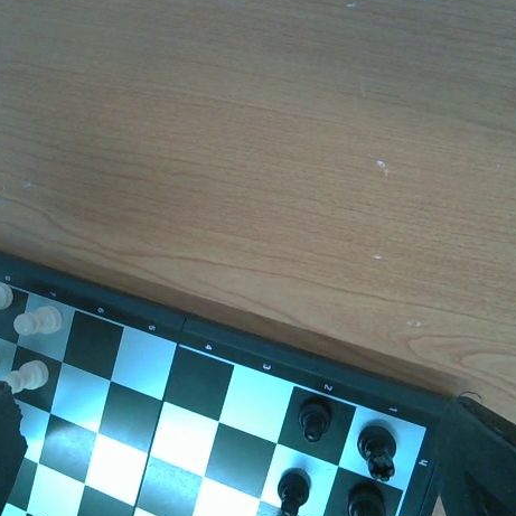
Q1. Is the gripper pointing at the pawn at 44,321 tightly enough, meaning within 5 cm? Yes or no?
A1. no

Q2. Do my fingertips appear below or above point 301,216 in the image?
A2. below

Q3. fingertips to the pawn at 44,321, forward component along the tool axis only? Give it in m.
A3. about 0.127 m

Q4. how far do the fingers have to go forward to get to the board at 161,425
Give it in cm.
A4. about 10.3 cm

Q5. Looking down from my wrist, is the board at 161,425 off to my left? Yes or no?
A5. yes

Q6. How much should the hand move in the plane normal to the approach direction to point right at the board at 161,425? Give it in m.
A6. left 0.039 m; down 0.112 m

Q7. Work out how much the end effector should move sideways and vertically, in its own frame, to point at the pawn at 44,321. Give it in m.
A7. left 0.104 m; down 0.062 m

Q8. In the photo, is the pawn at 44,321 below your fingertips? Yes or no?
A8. no

